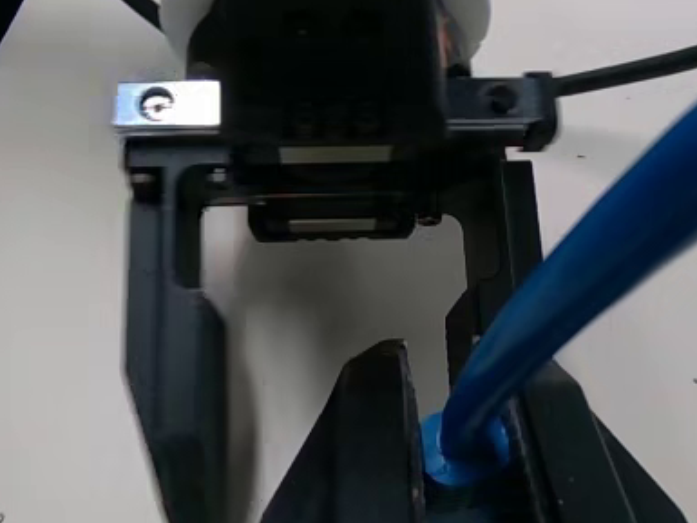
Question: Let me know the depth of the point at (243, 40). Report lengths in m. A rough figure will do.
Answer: Roughly 0.12 metres.

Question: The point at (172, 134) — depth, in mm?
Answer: Close to 123 millimetres.

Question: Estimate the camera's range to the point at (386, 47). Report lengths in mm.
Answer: Estimated at 115 millimetres.

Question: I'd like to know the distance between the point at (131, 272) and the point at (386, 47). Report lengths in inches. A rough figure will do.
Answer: Best guess: 2 inches.

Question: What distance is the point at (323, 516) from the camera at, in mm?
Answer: 64 millimetres, roughly.

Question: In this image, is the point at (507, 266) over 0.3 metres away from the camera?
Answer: No.

